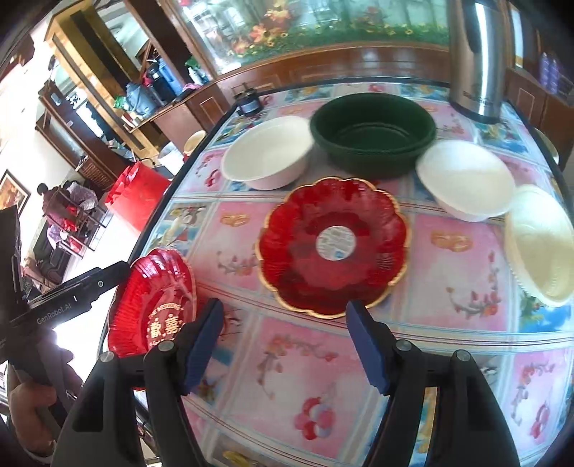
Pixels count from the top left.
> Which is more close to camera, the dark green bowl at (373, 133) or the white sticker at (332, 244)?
The white sticker
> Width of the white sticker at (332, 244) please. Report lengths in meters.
0.045 m
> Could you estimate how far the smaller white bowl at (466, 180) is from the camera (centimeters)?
20.2 cm
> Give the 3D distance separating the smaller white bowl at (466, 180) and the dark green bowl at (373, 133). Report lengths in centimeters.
16.8 cm
